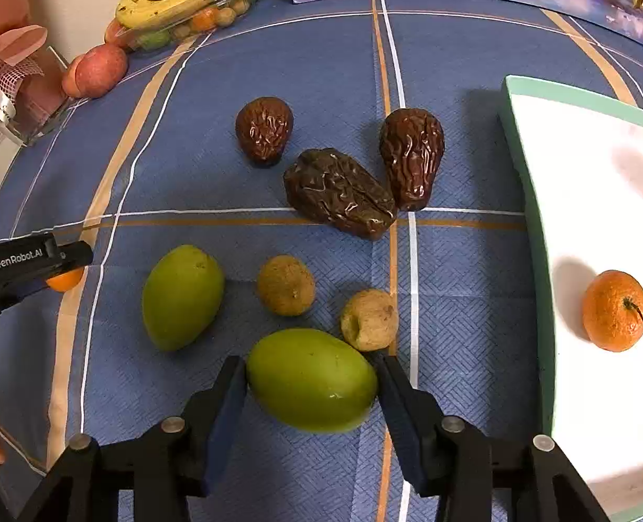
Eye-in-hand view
distance camera to the spot at pixel column 251, row 482 ... 120 millimeters
depth at the spot at pixel column 90, row 159 ... 250 millimeters
spatial distance the spot at pixel column 242, row 487 to the spot at pixel column 251, row 482 ... 6 millimeters
the spot at pixel column 242, row 487 z distance from camera ... 119 millimeters
the spot at pixel column 523, row 131 camera depth ... 156 millimeters
the spot at pixel column 117, row 41 depth ... 286 millimeters
